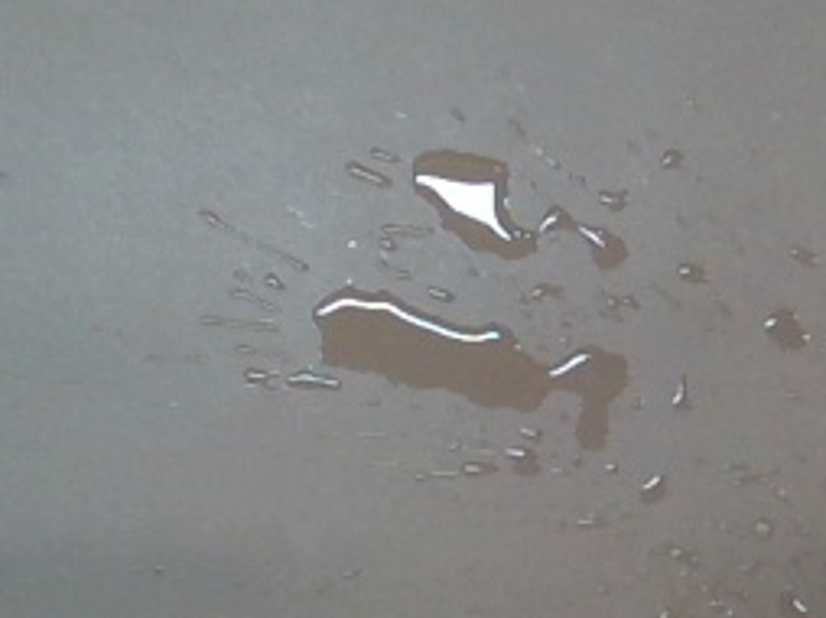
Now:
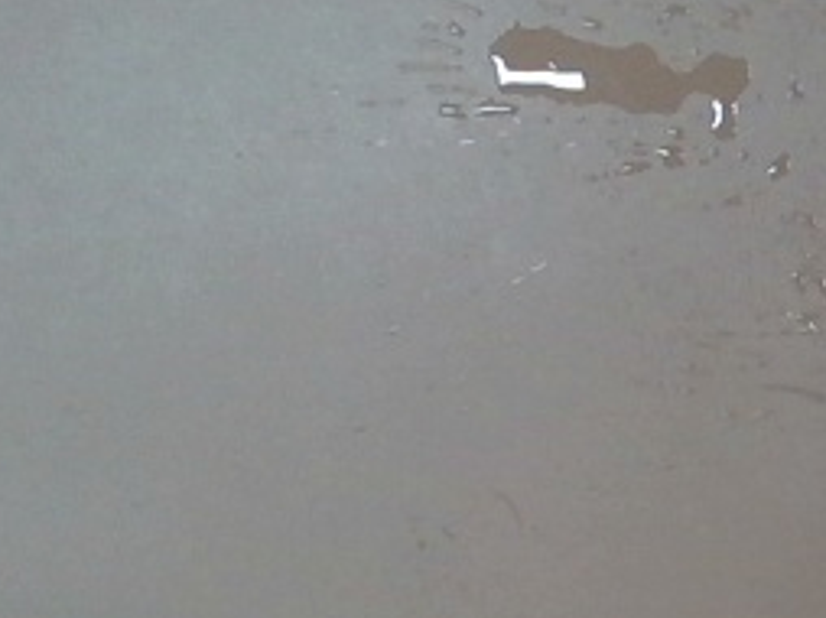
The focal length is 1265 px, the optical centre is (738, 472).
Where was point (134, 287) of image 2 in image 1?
out of view
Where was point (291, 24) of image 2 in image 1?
[72, 253]
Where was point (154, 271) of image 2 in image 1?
out of view
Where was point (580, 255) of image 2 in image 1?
[402, 564]
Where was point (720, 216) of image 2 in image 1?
[578, 537]
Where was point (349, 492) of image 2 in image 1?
out of view
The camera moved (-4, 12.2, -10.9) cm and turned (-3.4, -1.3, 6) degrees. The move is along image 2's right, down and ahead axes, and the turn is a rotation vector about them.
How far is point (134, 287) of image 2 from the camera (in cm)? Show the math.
Same point in image 1: out of view, so can't triangulate
Depth: about 60.6 cm
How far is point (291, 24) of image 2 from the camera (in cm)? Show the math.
Same point in image 1: (72, 253)
Lens distortion: small
Corrected for the turn = (72, 253) rotated by (3.4, 1.3, -6) degrees = (78, 248)
Parallax in y = 248 - 24 = 224 px
Pixels from centre = 248 - 472 = -224 px
Depth = (focal length * move down - pixels from centre * move ahead) / parallax = (1265 * 12.2 - (-224) * (-10.9)) / 224 = (15433 - 2441.6) / 224 = 12991.4 / 224 = 58.0 cm
